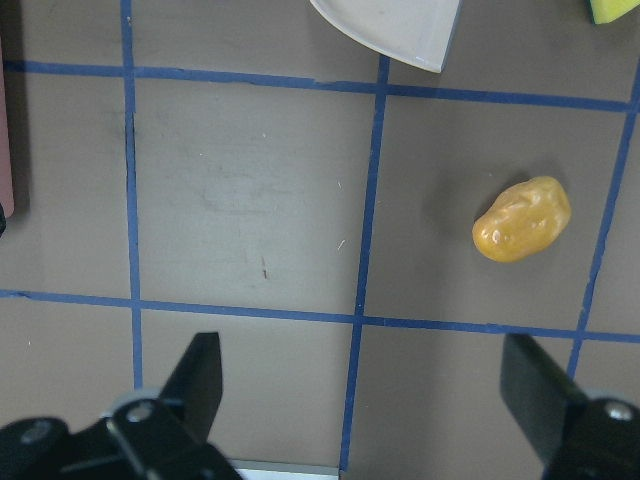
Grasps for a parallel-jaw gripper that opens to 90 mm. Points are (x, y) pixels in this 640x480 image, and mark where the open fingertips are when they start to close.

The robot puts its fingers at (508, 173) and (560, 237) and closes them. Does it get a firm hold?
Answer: Yes

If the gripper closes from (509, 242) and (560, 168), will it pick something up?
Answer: No

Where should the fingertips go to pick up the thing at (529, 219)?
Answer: [[496, 182], [549, 249]]

